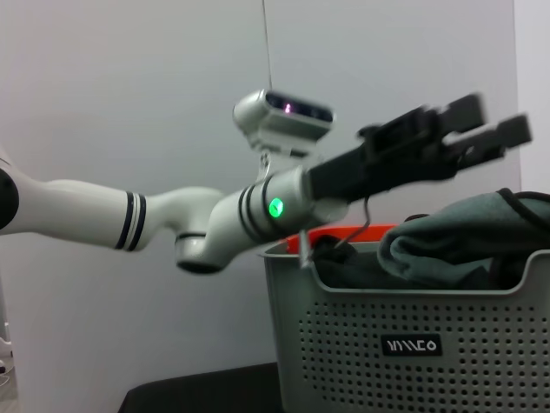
**Question:** Say whether pixel (292, 55) sits closer to the lens than pixel (256, 205) does. Yes or no?
**Answer:** no

**Question:** Is it the grey-green towel at (466, 241) or pixel (168, 247) that's farther from the camera? Answer in a sentence.
**Answer:** When the grey-green towel at (466, 241) and pixel (168, 247) are compared by camera distance, the farther is pixel (168, 247).

**Question:** How far off is the light-grey perforated storage box at (361, 345) from whoever took this picture? Round it. Answer in a sentence.
**Answer:** The light-grey perforated storage box at (361, 345) has a depth from the camera of 0.54 meters.

**Question:** depth of pixel (60, 35)
Round it. Answer in a sentence.
**Answer:** Pixel (60, 35) has a depth from the camera of 0.74 meters.

**Question:** Where along the depth axis is pixel (25, 222), counting from the camera? Round it. Answer in a sentence.
**Answer:** Pixel (25, 222) is at a depth of 0.45 meters.

**Question:** So how far away from us is pixel (124, 356) in this picture? Round it. Answer in a sentence.
**Answer:** Seen from the camera, pixel (124, 356) lies at a depth of 0.77 meters.

